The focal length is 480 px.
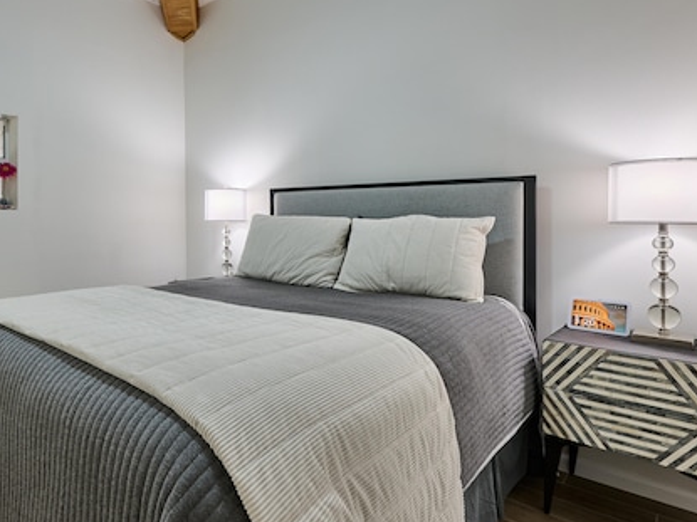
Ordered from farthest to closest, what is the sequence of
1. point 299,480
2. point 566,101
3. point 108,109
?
point 108,109 → point 566,101 → point 299,480

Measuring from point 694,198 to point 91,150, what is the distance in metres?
3.31

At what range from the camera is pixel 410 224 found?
228cm

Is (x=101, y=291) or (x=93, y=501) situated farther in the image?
(x=101, y=291)

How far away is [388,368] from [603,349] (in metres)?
0.97

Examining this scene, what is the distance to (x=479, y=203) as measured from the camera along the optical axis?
2.39 m

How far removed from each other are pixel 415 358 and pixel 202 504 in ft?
2.28

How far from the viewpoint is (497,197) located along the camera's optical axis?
2348mm

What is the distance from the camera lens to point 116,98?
328 centimetres

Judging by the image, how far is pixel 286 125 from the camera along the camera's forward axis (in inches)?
127

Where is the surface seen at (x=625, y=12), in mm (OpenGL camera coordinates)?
(1131, 1039, -2076)

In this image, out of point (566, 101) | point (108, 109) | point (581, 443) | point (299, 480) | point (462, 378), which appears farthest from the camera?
point (108, 109)

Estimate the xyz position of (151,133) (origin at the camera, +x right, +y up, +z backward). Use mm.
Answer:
(-1554, 1006, -3560)

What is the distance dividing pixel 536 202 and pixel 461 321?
93cm

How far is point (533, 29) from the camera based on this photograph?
7.53 feet

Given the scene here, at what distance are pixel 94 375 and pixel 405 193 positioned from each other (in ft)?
6.21

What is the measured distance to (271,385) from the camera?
3.21 ft

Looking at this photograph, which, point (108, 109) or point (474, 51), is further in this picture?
point (108, 109)

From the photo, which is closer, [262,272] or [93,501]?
[93,501]

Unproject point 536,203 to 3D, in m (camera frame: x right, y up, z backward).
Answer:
(0.85, 0.28, -2.35)

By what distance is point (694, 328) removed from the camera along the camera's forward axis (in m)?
2.05

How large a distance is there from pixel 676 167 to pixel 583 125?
0.54 metres

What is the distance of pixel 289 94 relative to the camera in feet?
10.5
